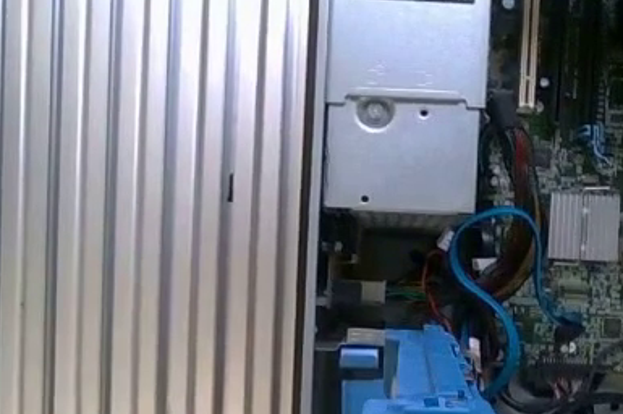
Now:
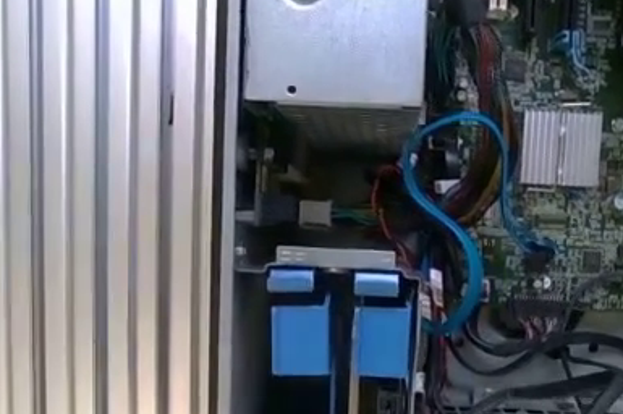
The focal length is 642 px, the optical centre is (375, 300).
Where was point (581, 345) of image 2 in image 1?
[603, 404]
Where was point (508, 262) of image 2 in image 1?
[537, 329]
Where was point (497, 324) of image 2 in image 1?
[526, 383]
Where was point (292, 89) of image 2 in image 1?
[364, 198]
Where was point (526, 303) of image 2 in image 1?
[554, 366]
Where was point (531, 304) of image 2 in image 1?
[558, 367]
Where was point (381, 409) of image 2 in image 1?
out of view
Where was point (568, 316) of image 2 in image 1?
[592, 378]
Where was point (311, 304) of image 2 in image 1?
[375, 378]
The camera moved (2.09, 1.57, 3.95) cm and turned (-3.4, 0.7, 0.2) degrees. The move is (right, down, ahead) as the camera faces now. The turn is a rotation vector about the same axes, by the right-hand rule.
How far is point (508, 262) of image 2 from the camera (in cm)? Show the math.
Match in image 1: (537, 329)
Lens distortion: small
Without the rotation = (537, 329) rotated by (3.4, -0.7, -0.2) degrees = (529, 290)
Disparity in y = 290 − 262 = 28 px
Pixels from centre = 290 − 300 = -10 px
Depth = (focal length × move down − pixels from centre × move ahead) ÷ disparity = (642 × 1.57 − (-10) × 3.95) ÷ 28 = (1007.94 − (-39.5)) ÷ 28 = 1047.44 ÷ 28 = 37.4 cm
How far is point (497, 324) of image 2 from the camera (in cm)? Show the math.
Match in image 1: (526, 383)
Lens distortion: small
Without the rotation = (526, 383) rotated by (3.4, -0.7, -0.2) degrees = (517, 344)
Disparity in x = 517 − 497 = 20 px
Pixels from centre = 517 − 375 = 142 px
Depth = (focal length × move right − pixels from centre × move ahead) ÷ disparity = (642 × 2.09 − 142 × 3.95) ÷ 20 = (1341.78 − 560.9) ÷ 20 = 780.88 ÷ 20 = 39.0 cm
